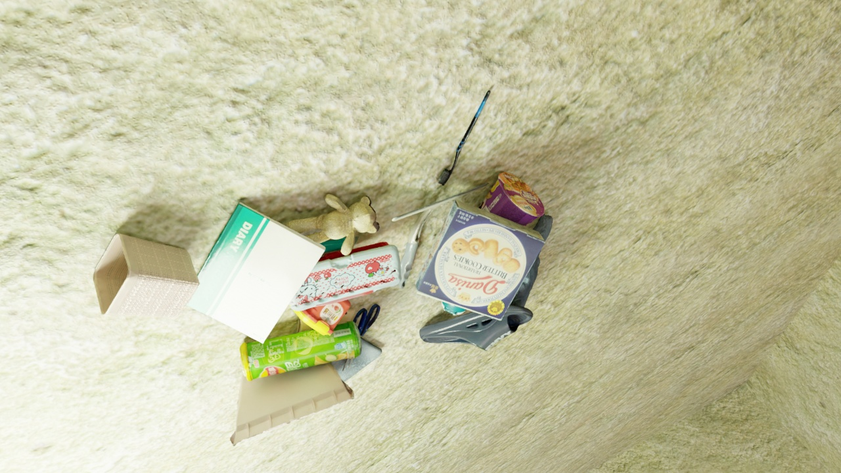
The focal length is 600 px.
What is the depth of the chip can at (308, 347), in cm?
113.5
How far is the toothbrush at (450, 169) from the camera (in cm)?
103.4
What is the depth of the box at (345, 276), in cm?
102.7
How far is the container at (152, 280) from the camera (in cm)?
87.4
